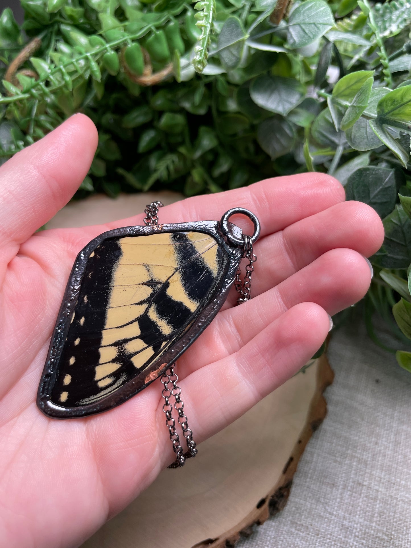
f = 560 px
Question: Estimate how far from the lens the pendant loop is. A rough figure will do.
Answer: I'd say 0.14 metres.

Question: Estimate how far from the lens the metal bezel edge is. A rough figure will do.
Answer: I'd say 0.13 metres.

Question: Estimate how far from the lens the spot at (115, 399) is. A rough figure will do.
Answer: I'd say 0.13 metres.

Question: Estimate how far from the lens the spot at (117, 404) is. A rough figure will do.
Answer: I'd say 0.13 metres.

